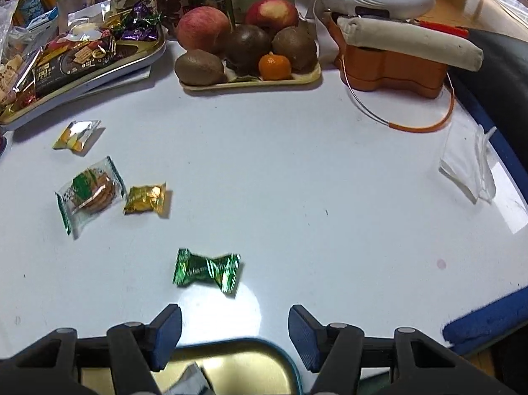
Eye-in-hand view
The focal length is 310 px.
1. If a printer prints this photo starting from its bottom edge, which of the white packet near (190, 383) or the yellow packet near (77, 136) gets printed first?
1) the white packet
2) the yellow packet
1) the white packet
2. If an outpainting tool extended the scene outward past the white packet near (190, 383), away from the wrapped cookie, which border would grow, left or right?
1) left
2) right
2) right
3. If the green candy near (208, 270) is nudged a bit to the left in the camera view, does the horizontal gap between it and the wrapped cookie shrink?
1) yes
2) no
1) yes
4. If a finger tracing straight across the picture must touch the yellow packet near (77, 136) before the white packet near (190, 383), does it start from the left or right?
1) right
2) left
2) left
